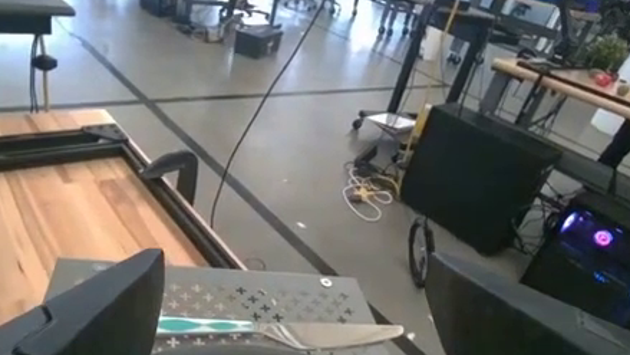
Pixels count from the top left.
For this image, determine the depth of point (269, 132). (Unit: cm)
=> about 311.5 cm
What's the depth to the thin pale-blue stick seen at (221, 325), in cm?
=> about 29.7 cm
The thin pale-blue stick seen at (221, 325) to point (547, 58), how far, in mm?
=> about 2976 mm
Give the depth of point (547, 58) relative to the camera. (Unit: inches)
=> about 111.1 in
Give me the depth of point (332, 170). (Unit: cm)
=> about 285.2 cm
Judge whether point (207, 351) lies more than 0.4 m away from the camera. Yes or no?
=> no
